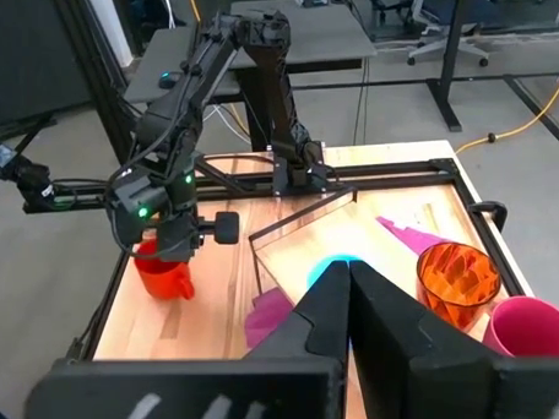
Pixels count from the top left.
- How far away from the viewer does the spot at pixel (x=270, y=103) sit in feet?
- 2.5 ft
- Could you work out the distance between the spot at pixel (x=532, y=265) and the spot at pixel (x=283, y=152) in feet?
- 5.0 ft
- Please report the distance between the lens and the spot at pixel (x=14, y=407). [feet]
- 5.0 ft
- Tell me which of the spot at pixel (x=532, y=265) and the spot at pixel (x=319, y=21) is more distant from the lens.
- The spot at pixel (x=532, y=265)
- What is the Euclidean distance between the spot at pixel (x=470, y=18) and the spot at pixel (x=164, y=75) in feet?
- 8.7 ft
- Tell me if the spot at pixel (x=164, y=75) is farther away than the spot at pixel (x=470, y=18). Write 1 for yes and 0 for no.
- 0
